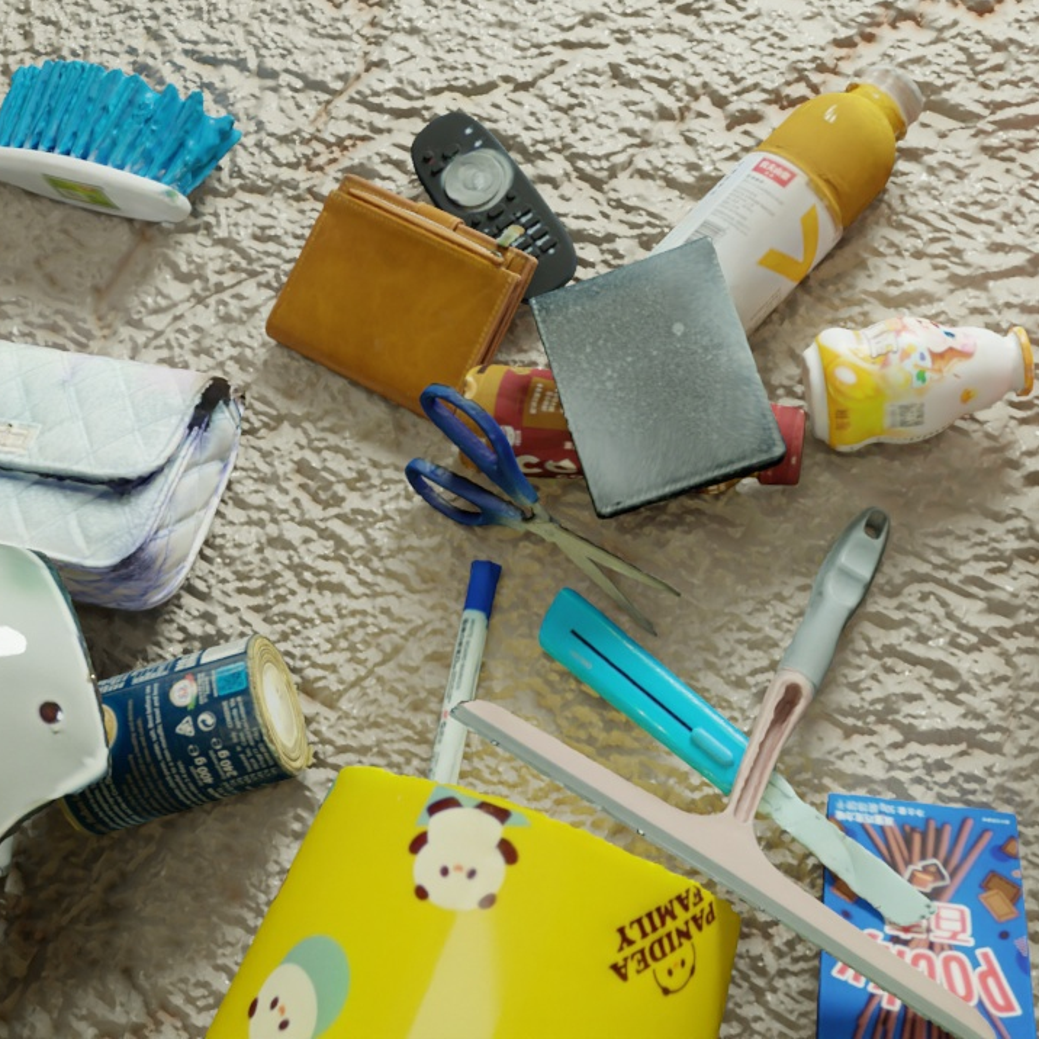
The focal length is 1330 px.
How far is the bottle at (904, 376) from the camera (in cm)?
66.8
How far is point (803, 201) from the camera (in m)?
0.673
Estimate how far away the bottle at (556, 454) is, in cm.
68.7
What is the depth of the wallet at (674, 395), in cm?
65.0
